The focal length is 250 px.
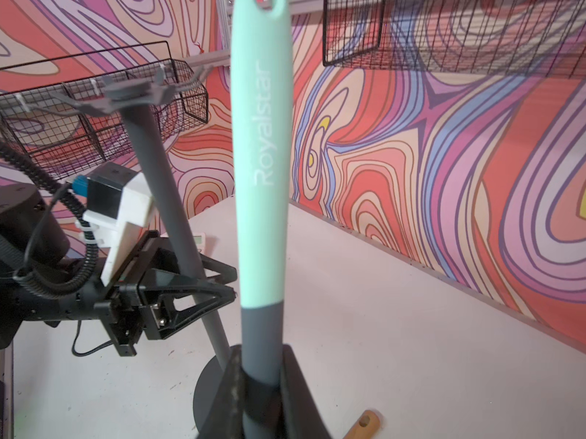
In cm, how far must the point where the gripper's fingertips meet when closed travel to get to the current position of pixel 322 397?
35.3

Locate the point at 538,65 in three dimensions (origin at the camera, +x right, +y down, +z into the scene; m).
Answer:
(0.325, -0.194, 0.382)

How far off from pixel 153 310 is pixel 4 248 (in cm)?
11.9

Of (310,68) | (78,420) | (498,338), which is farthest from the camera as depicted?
(310,68)

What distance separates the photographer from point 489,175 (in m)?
0.469

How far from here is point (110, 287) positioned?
18.5 cm

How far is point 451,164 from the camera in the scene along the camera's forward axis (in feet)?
1.631

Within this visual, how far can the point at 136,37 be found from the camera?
0.511 meters

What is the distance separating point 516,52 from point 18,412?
2.954 ft

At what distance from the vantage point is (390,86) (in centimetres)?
50.3

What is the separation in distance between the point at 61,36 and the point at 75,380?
0.598 m

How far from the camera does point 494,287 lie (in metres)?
0.534

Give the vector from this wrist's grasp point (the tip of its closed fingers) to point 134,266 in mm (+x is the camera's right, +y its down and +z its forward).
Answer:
(-131, -10, 110)

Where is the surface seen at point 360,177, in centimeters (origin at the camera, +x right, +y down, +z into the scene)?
(15.7, -9.5, 62.8)

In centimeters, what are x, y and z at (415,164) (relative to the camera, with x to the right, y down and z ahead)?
(24.1, -10.4, 53.7)

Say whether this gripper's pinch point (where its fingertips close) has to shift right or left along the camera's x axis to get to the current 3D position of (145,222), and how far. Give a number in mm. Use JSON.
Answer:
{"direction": "left", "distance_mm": 103}

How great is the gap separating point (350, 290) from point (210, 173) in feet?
1.784

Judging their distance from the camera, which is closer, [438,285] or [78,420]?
[78,420]

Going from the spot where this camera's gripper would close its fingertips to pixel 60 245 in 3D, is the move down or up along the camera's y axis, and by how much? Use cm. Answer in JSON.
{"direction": "up", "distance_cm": 2.8}

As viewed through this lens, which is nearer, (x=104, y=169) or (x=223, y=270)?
(x=104, y=169)

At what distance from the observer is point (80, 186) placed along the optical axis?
0.166 meters

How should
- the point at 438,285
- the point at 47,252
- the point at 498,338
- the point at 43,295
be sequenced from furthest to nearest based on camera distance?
the point at 438,285
the point at 498,338
the point at 47,252
the point at 43,295

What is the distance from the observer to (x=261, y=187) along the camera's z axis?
55 millimetres

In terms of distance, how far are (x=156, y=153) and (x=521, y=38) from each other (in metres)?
0.492

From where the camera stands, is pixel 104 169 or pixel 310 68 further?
pixel 310 68

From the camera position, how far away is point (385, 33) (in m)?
0.468

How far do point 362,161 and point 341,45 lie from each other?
23.2 cm
